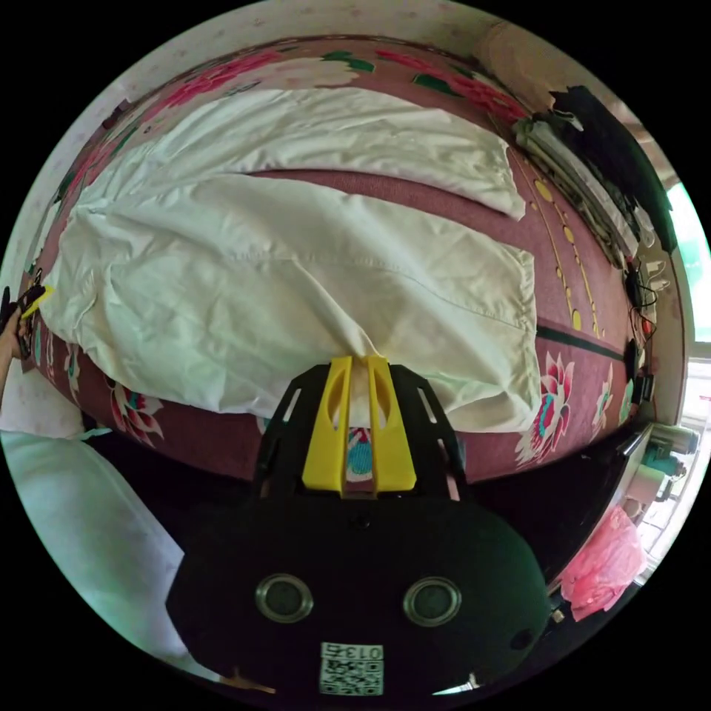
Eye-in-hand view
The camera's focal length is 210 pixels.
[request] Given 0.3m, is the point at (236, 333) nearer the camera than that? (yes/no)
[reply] Yes
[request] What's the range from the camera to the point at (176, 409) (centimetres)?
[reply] About 19.3cm
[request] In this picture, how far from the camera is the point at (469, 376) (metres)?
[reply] About 0.203m
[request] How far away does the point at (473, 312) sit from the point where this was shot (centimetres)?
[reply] About 20.7cm
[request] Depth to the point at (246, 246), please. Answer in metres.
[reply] About 0.178m
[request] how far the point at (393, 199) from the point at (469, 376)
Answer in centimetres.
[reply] About 21.9cm
